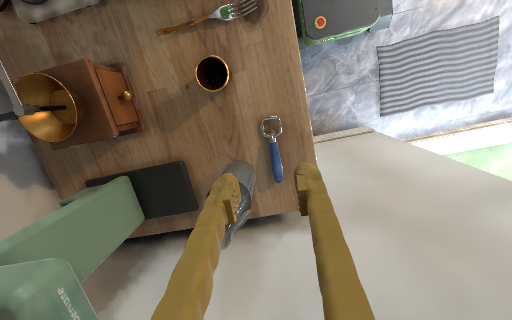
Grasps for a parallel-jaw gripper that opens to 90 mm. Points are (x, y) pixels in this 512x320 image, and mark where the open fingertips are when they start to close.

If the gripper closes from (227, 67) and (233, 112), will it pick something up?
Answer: No

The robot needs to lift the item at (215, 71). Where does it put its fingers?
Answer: [[213, 97], [223, 54]]

